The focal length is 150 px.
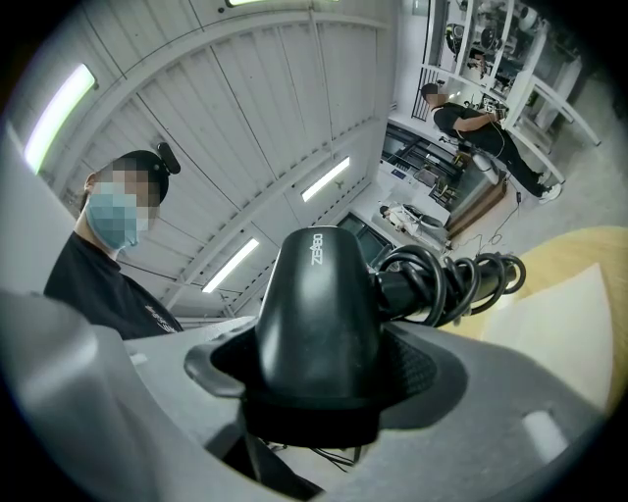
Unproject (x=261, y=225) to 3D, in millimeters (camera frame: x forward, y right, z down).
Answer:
(2694, -1052, -395)

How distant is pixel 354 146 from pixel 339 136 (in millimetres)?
565

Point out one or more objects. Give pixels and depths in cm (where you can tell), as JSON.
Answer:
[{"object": "cord", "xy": [446, 276]}, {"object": "bag", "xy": [564, 303]}, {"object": "dryer", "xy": [320, 314], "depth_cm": 7.8}]

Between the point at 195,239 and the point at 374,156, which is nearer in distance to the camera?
the point at 195,239

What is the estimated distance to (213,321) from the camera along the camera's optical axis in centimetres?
273.6

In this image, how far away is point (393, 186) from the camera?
158.99 inches

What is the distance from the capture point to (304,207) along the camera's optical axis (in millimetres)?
3248

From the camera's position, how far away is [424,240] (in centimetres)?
259.2

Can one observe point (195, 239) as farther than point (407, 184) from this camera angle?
No

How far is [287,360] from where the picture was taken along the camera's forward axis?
2.54 inches

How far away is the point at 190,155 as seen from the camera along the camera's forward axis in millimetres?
1140

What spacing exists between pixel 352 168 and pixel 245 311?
4782 millimetres

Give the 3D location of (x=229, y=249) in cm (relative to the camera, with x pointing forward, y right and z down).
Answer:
(244.6, -158.4, 4.9)

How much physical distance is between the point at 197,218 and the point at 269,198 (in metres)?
1.074

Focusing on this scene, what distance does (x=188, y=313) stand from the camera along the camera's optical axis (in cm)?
249.4

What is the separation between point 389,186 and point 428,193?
1188 millimetres

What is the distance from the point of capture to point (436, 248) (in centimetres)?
250.9

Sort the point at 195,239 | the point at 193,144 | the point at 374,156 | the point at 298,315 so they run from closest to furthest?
1. the point at 298,315
2. the point at 193,144
3. the point at 195,239
4. the point at 374,156
